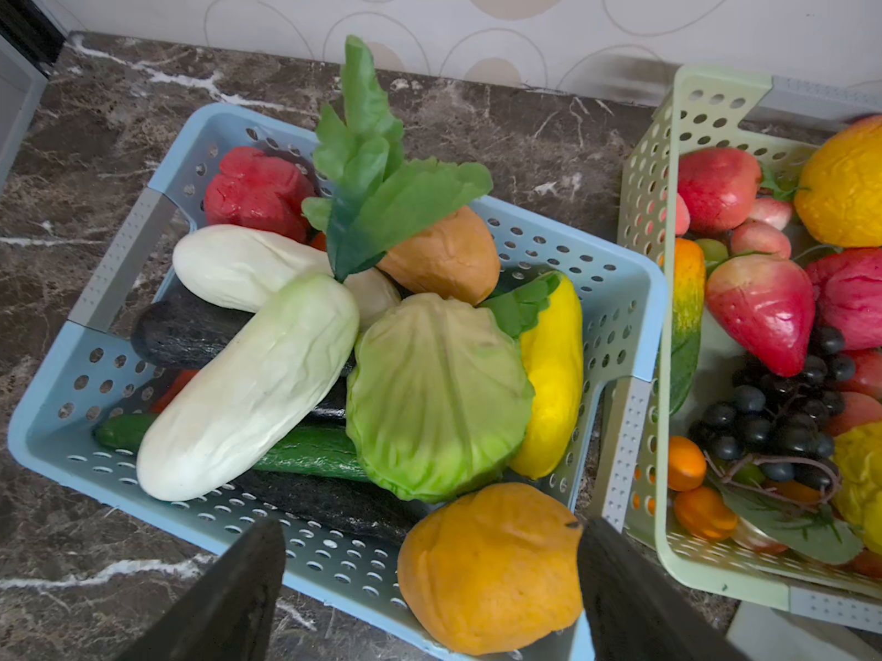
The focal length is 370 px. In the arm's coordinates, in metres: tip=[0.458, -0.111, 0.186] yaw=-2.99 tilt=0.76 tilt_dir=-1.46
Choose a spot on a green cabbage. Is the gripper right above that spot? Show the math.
Green cabbage: at (439, 400)
Where the gripper would land: (419, 503)
Offset right in the picture ≈ 0.008 m
Offset up in the picture ≈ 0.041 m
Picture right, in the arm's axes = (cos(yaw), sin(yaw)) = (cos(-2.99), sin(-2.99)) = (-0.989, -0.151)
Picture up, in the arm's axes = (-sin(yaw), cos(yaw)) = (0.151, -0.989)
Move = offset right · picture right + offset up · picture up = 0.008 · (-0.989, -0.151) + 0.041 · (0.151, -0.989) = (-0.002, -0.042) m
Target = tip + move = (0.458, -0.111) + (-0.002, -0.042) = (0.456, -0.153) m
Distance to move = √((-0.002)² + (-0.042)²) = 0.042 m
Lined up (within 0.02 m)? 0.042 ≥ 0.02, so no
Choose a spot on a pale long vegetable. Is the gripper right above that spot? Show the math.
Pale long vegetable: at (270, 377)
Where the gripper would land: (419, 503)
Offset right in the picture ≈ -0.067 m
Offset up in the picture ≈ 0.052 m
Picture right, in the arm's axes = (cos(yaw), sin(yaw)) = (cos(-2.99), sin(-2.99)) = (-0.989, -0.151)
Picture up, in the arm's axes = (-sin(yaw), cos(yaw)) = (0.151, -0.989)
Move = offset right · picture right + offset up · picture up = -0.067 · (-0.989, -0.151) + 0.052 · (0.151, -0.989) = (0.074, -0.041) m
Target = tip + move = (0.458, -0.111) + (0.074, -0.041) = (0.532, -0.152) m
Distance to move = √(0.074² + (-0.041)²) = 0.085 m
Lined up (within 0.02 m)? 0.085 ≥ 0.02, so no
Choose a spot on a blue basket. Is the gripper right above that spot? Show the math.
Blue basket: at (93, 379)
Where the gripper would land: (419, 503)
Offset right in the picture ≈ -0.179 m
Offset up in the picture ≈ 0.058 m
Picture right, in the arm's axes = (cos(yaw), sin(yaw)) = (cos(-2.99), sin(-2.99)) = (-0.989, -0.151)
Picture up, in the arm's axes = (-sin(yaw), cos(yaw)) = (0.151, -0.989)
Move = offset right · picture right + offset up · picture up = -0.179 · (-0.989, -0.151) + 0.058 · (0.151, -0.989) = (0.186, -0.030) m
Target = tip + move = (0.458, -0.111) + (0.186, -0.030) = (0.644, -0.141) m
Distance to move = √(0.186² + (-0.030)²) = 0.188 m
Lined up (within 0.02 m)? 0.188 ≥ 0.02, so no
